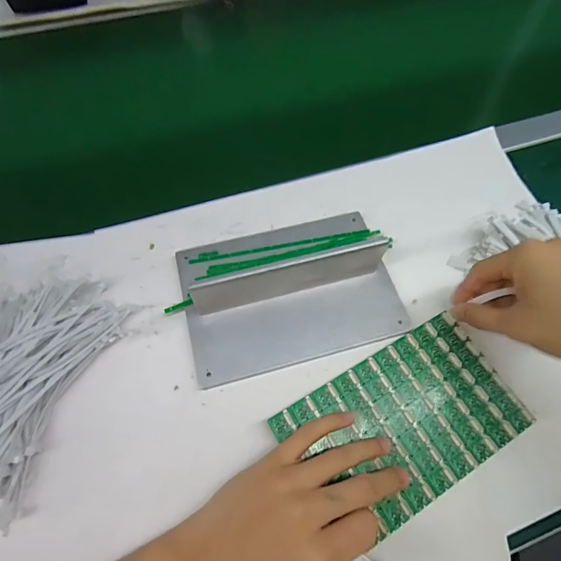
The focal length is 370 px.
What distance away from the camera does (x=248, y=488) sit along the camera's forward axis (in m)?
0.245

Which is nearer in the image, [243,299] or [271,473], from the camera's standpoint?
[271,473]

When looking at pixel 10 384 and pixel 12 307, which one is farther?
pixel 12 307

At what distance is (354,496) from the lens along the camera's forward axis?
0.766 ft

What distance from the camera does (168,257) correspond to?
0.376 m

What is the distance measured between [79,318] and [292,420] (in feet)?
0.676

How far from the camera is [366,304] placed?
0.345 metres

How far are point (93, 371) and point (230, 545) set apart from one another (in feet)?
0.589

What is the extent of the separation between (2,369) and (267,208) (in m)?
0.282

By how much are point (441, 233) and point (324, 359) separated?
199 millimetres

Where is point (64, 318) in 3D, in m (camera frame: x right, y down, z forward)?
(-0.190, 0.033, 0.323)

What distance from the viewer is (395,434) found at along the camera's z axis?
29.4 cm

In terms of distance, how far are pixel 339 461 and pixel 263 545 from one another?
70 millimetres

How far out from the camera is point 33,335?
0.308m

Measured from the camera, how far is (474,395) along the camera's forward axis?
0.310m

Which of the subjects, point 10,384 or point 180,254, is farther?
point 180,254

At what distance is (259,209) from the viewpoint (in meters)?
0.407

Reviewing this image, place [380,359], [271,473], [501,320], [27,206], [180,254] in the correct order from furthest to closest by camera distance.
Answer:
[27,206], [180,254], [380,359], [501,320], [271,473]

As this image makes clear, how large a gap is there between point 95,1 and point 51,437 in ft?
2.392

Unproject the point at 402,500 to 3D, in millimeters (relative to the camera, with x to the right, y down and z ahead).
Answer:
(90, 164, 272)

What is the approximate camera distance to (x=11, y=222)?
991 millimetres

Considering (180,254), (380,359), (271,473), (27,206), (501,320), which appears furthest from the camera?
(27,206)

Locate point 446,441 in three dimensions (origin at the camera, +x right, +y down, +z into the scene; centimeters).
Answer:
(13.3, 12.8, 29.3)
